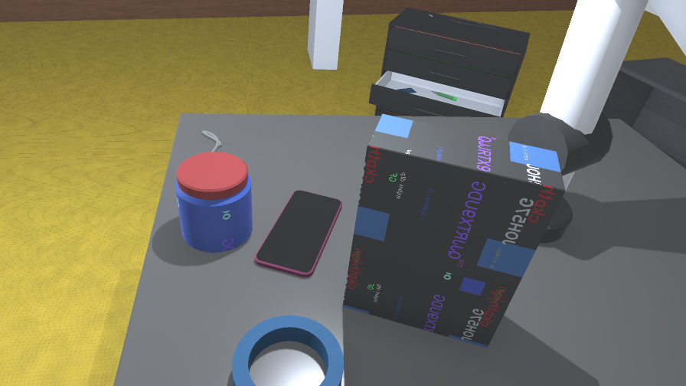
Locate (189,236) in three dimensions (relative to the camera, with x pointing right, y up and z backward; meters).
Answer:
(-0.186, -0.053, -0.550)

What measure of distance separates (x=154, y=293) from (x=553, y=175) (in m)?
0.43

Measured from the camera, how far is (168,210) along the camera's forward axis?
61.9 centimetres

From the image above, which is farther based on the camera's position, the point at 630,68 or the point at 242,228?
the point at 630,68

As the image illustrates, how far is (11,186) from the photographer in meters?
1.74

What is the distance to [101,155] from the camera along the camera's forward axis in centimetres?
195.6

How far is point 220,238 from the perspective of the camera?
545 millimetres

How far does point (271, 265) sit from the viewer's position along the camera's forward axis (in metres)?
0.55

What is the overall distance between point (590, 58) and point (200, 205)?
47.0cm

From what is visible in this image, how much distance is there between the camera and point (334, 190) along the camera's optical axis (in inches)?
27.25

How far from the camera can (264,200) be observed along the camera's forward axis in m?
0.66

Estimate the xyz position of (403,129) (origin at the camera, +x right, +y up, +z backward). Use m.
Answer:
(0.056, 0.058, -0.415)

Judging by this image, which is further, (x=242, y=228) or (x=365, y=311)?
(x=242, y=228)

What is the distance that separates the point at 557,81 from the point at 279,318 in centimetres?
42.7

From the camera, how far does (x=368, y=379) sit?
1.476ft

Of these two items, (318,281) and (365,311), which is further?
(318,281)

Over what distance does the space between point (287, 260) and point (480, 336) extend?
23.8 cm

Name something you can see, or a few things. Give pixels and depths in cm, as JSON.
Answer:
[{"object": "jar", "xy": [214, 201], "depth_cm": 51.4}, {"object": "box", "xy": [447, 226], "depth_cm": 41.3}, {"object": "phone", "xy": [299, 233], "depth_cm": 59.5}]
